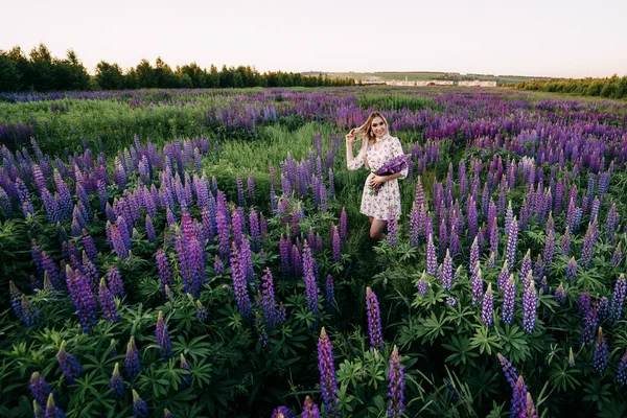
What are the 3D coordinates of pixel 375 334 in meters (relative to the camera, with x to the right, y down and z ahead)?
(0.41, 0.83, 2.25)

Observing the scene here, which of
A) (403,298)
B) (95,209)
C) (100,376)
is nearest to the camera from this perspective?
(100,376)

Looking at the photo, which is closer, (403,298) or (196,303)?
(196,303)

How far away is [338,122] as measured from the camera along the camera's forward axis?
10.1 metres

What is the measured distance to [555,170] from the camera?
19.1 feet

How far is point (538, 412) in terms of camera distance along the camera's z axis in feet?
7.25

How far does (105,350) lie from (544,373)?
2.92 meters

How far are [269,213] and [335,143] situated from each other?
3323mm

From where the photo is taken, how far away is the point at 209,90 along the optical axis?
80.4ft

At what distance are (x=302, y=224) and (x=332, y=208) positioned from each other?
1237 mm

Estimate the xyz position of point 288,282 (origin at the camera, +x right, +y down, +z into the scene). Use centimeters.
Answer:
(-24, 71, 329)

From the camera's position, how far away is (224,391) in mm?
2258

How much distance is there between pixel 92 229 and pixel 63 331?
5.40 feet

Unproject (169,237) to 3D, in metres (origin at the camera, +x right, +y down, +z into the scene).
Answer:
(-1.39, 0.28, 3.30)

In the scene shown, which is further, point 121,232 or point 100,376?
point 121,232

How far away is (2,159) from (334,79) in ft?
244

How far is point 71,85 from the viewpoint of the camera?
3369 cm

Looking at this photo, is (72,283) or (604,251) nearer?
(72,283)

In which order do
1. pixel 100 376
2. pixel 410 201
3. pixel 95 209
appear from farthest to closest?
1. pixel 410 201
2. pixel 95 209
3. pixel 100 376

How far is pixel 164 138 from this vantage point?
9078 millimetres

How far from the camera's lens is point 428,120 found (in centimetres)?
1015

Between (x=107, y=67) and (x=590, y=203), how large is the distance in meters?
46.5

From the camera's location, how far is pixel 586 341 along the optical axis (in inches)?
95.4
